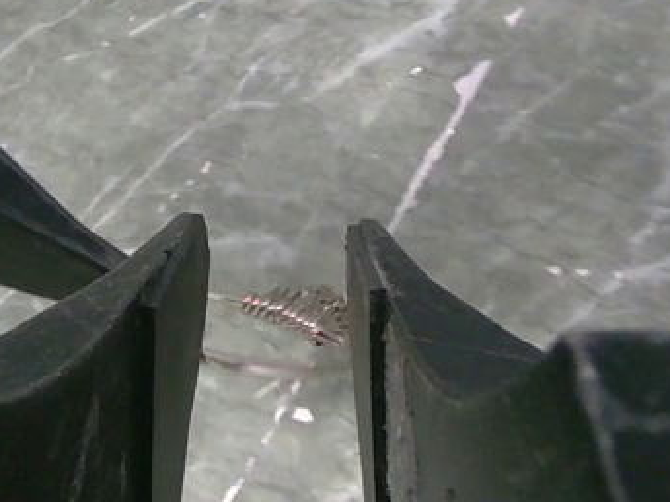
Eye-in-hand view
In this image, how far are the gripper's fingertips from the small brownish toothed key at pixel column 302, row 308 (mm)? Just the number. 198
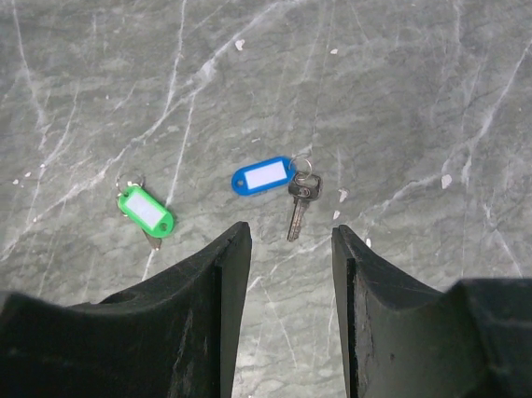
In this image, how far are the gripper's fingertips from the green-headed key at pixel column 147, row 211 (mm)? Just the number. 171
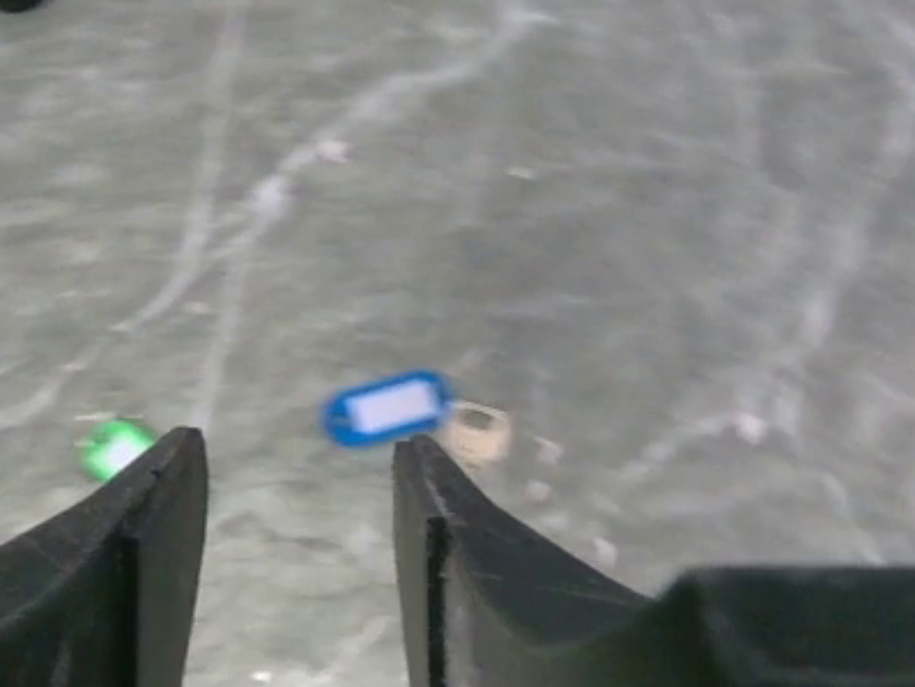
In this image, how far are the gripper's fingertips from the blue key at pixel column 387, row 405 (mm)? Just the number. 186
